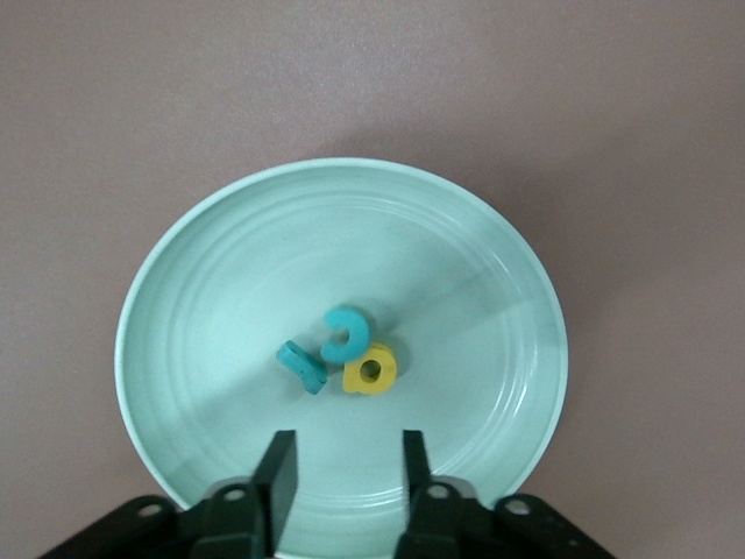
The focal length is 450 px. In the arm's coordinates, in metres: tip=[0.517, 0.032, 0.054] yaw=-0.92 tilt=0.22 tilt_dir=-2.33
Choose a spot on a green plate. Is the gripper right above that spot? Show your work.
Green plate: at (211, 281)
Where the gripper would land: (349, 385)
Error right in the picture ≈ -0.060 m
Error up in the picture ≈ 0.052 m
Picture right, in the arm's axes = (cos(yaw), sin(yaw)) = (cos(-0.92), sin(-0.92)) = (0.606, -0.796)
Picture up, in the arm's axes = (-sin(yaw), cos(yaw)) = (0.796, 0.606)
Move = error right * picture right + error up * picture up = -0.060 * (0.606, -0.796) + 0.052 * (0.796, 0.606) = (0.005, 0.079) m
Target = tip + move = (0.517, 0.032) + (0.005, 0.079) = (0.522, 0.111) m
Length of the move = sqrt(0.005^2 + 0.079^2) = 0.079 m
Lined up (within 0.02 m)? 0.079 >= 0.02, so no
